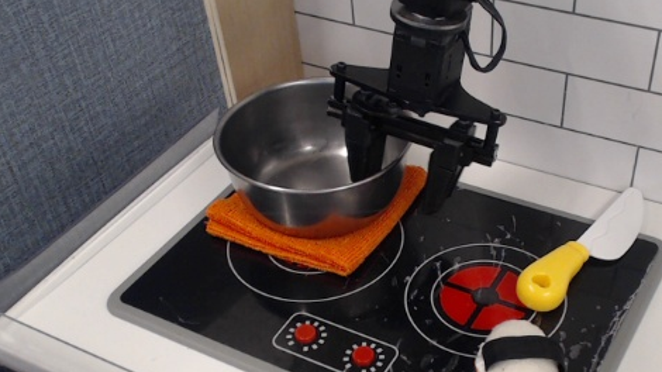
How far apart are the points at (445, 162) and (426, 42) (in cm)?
6.5
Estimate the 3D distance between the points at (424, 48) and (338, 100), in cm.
6.8
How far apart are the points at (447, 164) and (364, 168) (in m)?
0.054
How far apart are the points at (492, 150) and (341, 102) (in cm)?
9.2
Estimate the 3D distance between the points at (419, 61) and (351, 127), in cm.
5.9
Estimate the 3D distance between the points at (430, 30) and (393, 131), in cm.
7.2
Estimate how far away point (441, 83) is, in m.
0.461
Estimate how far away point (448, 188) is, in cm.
48.3
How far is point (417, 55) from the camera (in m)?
0.447
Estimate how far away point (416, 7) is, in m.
0.433
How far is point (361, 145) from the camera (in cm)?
48.8
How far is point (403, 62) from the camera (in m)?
0.452
